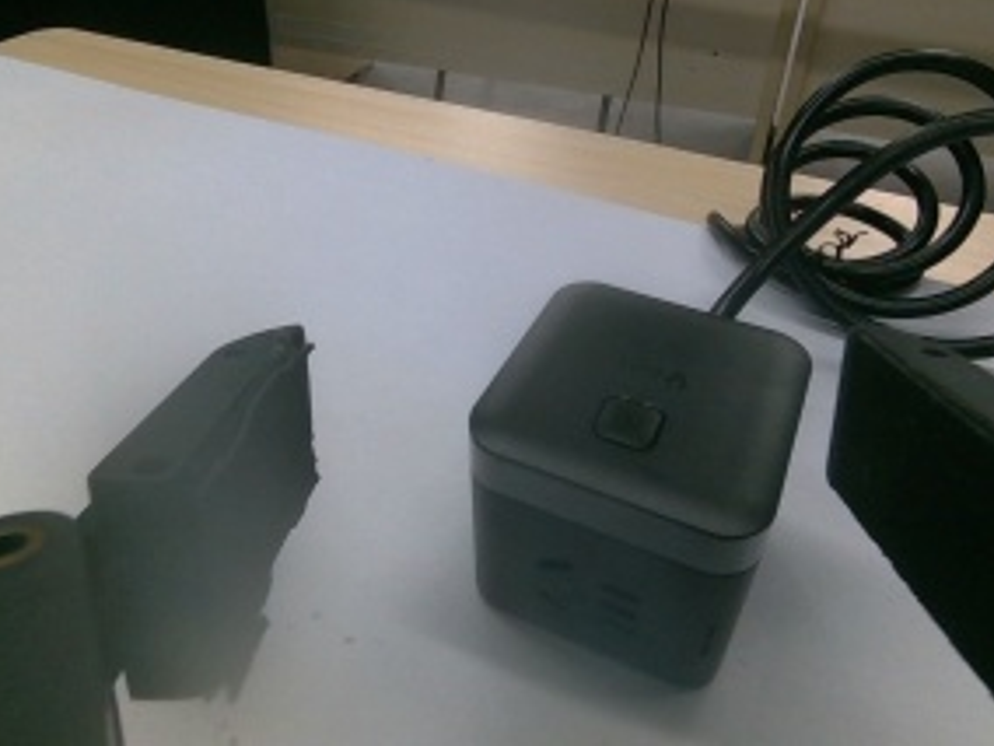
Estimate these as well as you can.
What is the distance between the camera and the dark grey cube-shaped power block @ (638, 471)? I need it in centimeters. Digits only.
14.0

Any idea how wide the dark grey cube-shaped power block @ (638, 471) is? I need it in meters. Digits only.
0.058

